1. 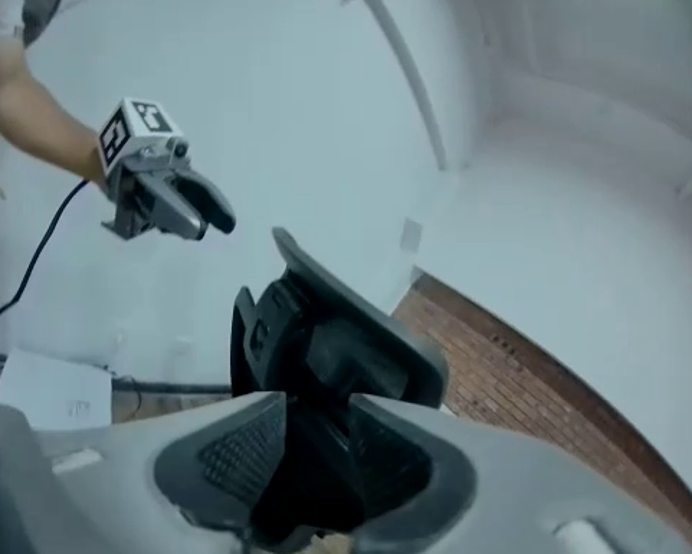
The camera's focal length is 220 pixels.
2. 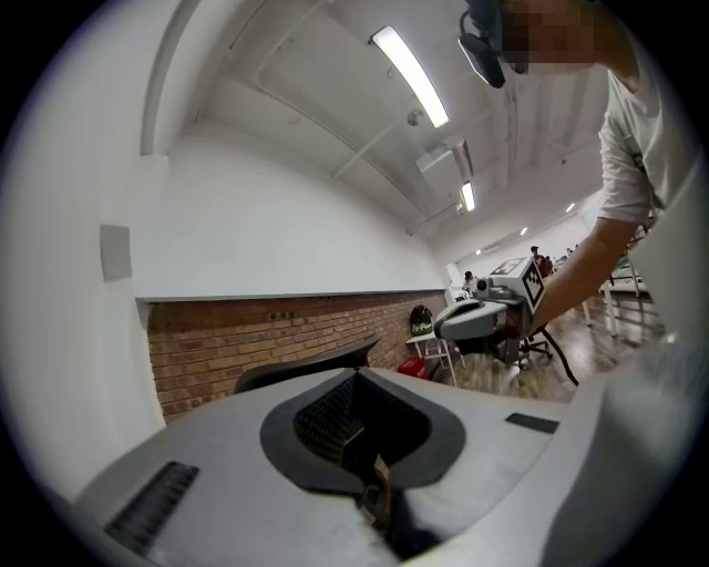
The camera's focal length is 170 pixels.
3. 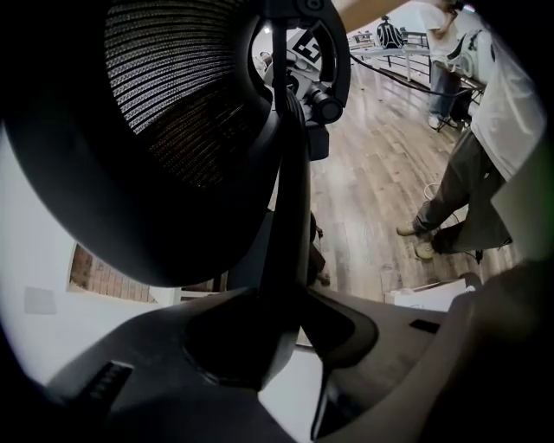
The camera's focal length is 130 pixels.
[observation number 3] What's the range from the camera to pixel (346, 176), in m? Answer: 1.19 metres.
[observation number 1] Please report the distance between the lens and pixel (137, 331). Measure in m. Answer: 0.69 metres.
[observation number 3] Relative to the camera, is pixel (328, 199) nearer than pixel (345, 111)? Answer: Yes.
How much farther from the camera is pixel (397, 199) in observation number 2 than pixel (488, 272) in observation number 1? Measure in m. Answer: 1.67 metres.
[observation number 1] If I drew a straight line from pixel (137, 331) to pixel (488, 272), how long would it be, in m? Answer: 2.08 metres.
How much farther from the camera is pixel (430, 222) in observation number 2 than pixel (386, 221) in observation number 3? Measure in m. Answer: 2.79 metres.
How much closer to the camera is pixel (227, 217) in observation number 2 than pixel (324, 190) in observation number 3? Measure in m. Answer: 0.33 metres.
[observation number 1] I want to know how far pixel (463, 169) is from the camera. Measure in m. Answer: 1.72 metres.
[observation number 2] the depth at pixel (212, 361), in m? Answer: 0.70 metres.
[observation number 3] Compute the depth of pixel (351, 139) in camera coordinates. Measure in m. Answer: 1.33 metres.
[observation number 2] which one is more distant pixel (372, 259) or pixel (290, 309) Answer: Pixel (372, 259).
